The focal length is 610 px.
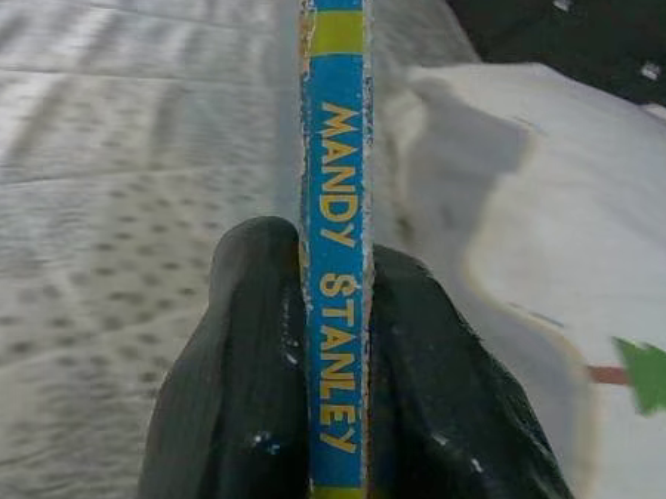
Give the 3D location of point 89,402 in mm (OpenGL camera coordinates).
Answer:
(-105, -66, -254)

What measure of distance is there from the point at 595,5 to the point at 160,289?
84.1cm

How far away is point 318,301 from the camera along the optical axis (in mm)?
66

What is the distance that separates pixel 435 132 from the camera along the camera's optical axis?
53.7 centimetres

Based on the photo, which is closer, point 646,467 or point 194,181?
point 646,467

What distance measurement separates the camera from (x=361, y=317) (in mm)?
66

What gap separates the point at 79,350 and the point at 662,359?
275mm

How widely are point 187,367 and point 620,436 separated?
0.270 m

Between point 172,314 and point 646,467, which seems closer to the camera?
point 646,467

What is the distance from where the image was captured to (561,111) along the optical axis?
19.40 inches

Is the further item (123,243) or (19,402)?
(123,243)

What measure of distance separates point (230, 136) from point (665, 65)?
0.575 meters

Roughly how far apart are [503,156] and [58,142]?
313mm

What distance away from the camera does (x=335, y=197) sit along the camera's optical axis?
0.066 meters

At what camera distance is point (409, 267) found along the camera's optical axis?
0.260ft

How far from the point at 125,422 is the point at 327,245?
0.734 ft

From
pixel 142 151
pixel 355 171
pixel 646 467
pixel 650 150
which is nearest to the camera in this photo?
pixel 355 171

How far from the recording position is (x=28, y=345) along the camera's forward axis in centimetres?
25.3

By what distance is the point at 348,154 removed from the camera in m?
0.066

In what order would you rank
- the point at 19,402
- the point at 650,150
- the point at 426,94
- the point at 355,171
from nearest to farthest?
1. the point at 355,171
2. the point at 19,402
3. the point at 650,150
4. the point at 426,94

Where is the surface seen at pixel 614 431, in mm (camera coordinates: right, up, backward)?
(126, -81, -285)

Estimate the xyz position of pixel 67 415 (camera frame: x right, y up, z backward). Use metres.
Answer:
(-0.110, -0.069, -0.244)

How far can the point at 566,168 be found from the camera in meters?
0.424
